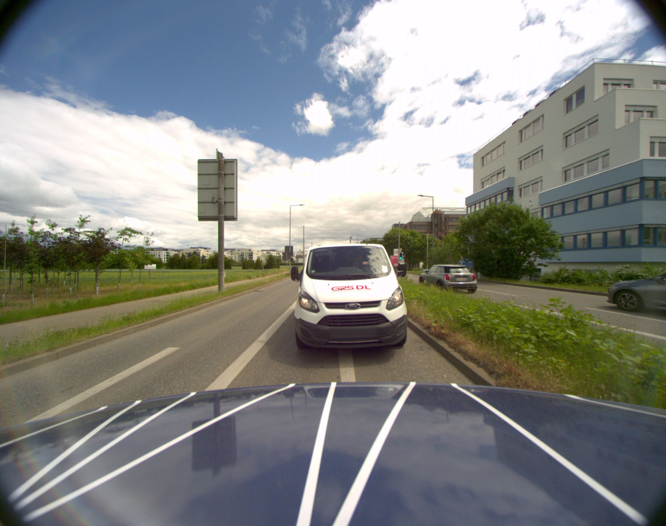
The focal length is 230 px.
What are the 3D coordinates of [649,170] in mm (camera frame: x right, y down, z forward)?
(24362, -7316, 18097)

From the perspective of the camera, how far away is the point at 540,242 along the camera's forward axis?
15.1 metres

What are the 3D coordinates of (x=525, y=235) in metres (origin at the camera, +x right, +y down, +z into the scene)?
(12.55, -1.97, 15.37)

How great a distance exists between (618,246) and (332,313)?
95.4 feet

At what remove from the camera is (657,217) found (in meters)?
18.2

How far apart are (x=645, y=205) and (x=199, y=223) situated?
3222 centimetres

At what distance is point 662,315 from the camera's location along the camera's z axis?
6159 millimetres

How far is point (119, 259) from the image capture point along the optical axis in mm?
18820

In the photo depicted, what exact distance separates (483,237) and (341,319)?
61.0ft

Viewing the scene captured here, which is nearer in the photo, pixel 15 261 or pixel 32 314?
pixel 32 314

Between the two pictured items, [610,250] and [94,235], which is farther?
[610,250]

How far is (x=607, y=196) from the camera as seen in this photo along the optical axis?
20.6 metres

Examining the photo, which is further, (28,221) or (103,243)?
(28,221)

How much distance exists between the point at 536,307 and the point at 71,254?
90.7ft

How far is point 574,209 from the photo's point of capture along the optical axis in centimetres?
2333

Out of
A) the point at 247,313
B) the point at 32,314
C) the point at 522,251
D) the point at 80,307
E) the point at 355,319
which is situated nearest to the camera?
the point at 355,319

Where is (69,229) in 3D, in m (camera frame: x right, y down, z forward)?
(-21.35, -2.92, 18.88)

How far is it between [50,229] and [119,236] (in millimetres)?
5030

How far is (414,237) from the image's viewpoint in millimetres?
73605

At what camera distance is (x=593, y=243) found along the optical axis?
2204 centimetres

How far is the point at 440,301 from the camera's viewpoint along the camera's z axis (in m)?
7.26

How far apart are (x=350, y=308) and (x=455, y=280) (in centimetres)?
832

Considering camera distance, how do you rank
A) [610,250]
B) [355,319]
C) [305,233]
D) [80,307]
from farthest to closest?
[305,233], [610,250], [80,307], [355,319]
